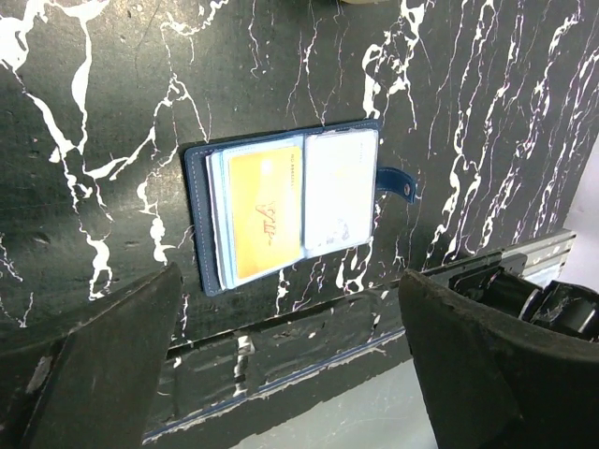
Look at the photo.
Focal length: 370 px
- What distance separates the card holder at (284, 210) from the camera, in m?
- ~0.257 m
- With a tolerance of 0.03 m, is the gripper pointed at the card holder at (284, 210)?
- nope
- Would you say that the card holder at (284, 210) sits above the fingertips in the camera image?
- yep
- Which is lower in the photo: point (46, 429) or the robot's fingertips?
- point (46, 429)
